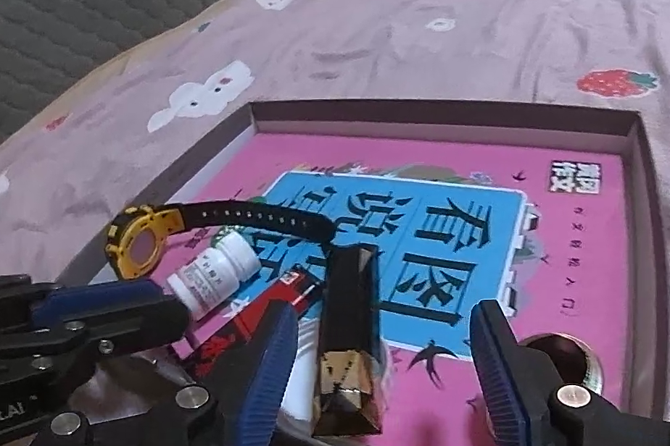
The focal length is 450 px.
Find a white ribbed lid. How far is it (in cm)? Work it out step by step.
Pixel: (232, 245)
Edges: (224, 234), (254, 274)
Span in pixels = √((254 − 224)² + (274 − 234)²) = 50 px
Physical span ≈ 2.6 cm
Depth = focal length × physical span ÷ span in pixels = 450 × 2.6 ÷ 50 = 23.4 cm
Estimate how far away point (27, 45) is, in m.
0.574
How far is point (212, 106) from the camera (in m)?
0.448
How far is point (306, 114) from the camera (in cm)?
34.7
